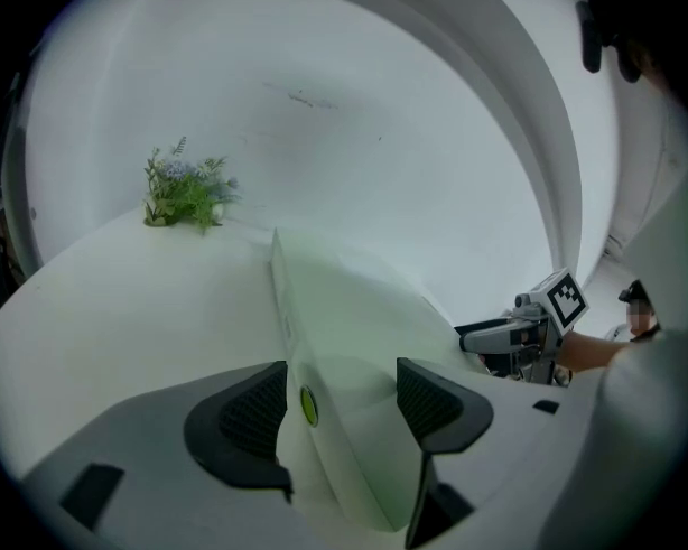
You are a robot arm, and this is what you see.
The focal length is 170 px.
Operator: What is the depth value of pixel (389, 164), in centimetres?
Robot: about 33.6cm
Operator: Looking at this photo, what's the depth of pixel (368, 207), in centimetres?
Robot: about 38.7cm
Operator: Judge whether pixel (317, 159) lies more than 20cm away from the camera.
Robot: yes
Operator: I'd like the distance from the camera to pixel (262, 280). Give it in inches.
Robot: about 9.9in
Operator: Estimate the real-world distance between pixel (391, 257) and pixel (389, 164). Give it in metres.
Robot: about 0.248m
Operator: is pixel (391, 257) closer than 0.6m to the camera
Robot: yes
